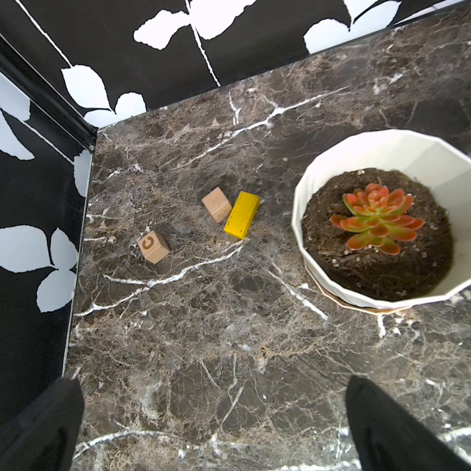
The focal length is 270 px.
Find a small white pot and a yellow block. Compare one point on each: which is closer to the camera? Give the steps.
Small white pot: at (412, 152), depth ≈ 23.2 cm
Yellow block: at (245, 208), depth ≈ 37.2 cm
Depths: 23.2 < 37.2
Answer: small white pot
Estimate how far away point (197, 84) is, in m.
0.504
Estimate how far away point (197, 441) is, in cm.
31.0
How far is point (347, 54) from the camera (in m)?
0.418
